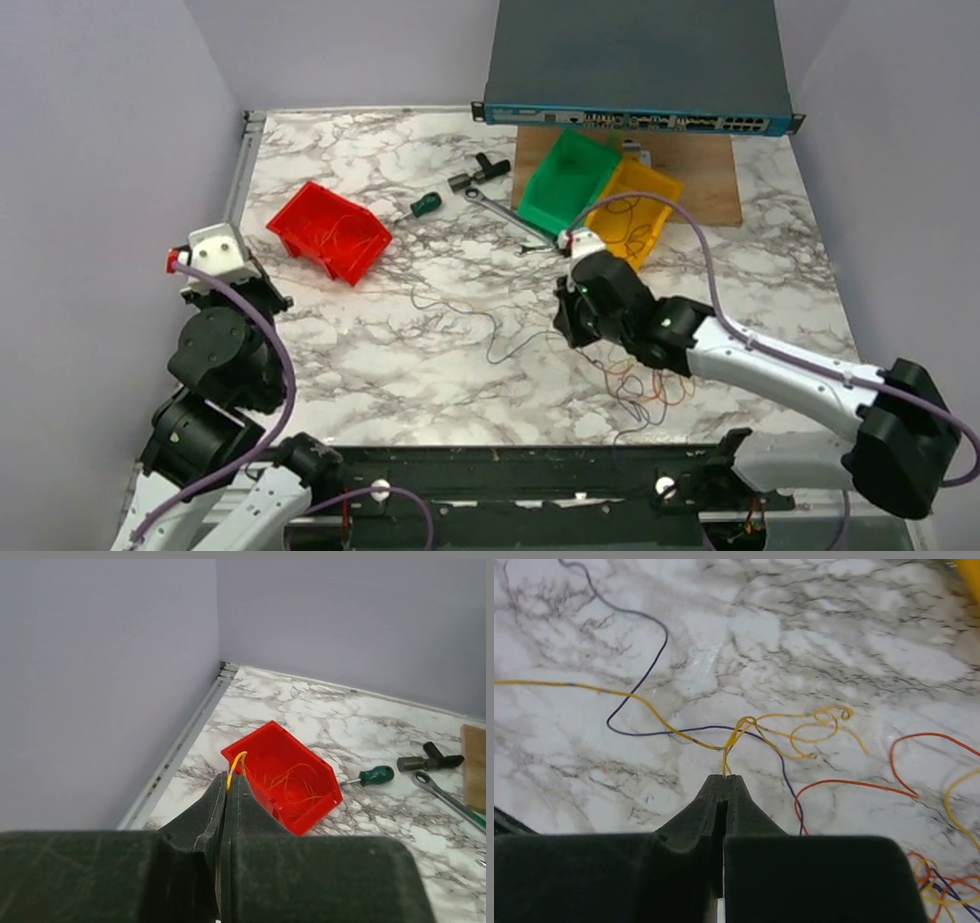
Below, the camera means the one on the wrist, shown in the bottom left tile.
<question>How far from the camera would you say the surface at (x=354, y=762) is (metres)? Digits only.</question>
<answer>0.586</answer>
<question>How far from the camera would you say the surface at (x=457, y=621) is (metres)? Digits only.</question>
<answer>0.566</answer>
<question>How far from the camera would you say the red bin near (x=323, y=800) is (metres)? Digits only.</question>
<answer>0.478</answer>
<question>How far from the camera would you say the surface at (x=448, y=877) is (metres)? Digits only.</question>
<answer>0.447</answer>
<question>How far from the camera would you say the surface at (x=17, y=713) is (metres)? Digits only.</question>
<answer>0.298</answer>
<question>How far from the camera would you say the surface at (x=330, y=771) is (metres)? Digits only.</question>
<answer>0.476</answer>
